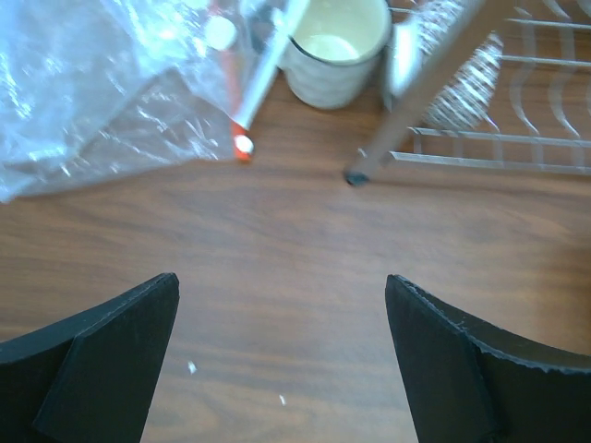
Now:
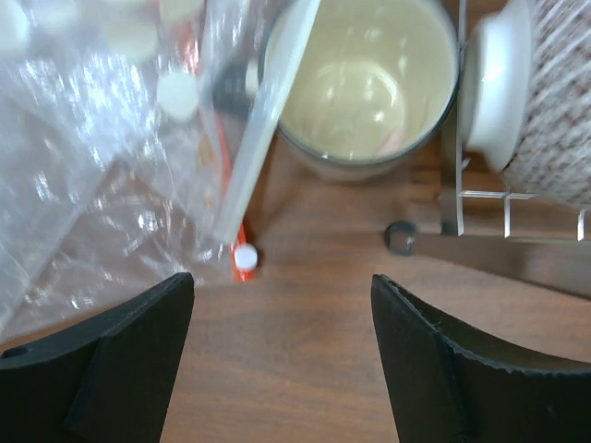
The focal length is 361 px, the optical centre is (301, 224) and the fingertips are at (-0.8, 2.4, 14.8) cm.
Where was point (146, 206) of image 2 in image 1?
[178, 104]
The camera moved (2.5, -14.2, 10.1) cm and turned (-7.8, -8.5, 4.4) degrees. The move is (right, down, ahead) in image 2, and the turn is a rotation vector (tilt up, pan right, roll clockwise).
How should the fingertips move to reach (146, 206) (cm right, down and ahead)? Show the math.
In image 1: (178, 104)
Lens distortion: small
Without the rotation = (178, 104) rotated by (7.8, 8.5, -4.4) degrees = (220, 61)
Disparity in y = 61 − 206 = -145 px
Pixels from centre = 61 − 224 = -163 px
Depth = (focal length × move down − pixels from centre × move ahead) / disparity = (361 × (-14.2) − (-163) × 10.1) / (-145) = (-5126.2 − (-1646.3)) / (-145) = -3479.9 / (-145) = 24.0 cm
Right of the camera = (x − centre x) × depth / focal length = (146 − 301) × 24.0 / 361 = -10.3 cm
Down from the camera = (y − centre y) × depth / focal length = (206 − 224) × 24.0 / 361 = -1.2 cm
Offset = (right, down, depth) − fingertips = (-10.3, -1.2, 24.0) − (-0.8, 2.4, 14.8) = (-9.5, -3.6, 9.2) cm
If I closed now, would that point be between the fingertips? no
